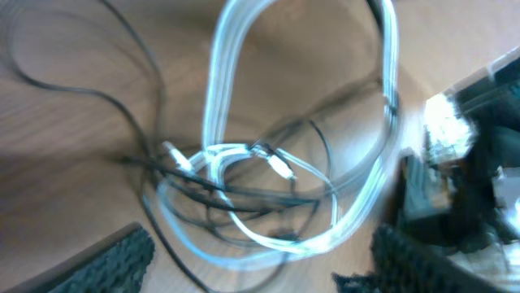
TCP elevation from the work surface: 21 centimetres
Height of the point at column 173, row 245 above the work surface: 0 centimetres
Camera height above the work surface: 29 centimetres
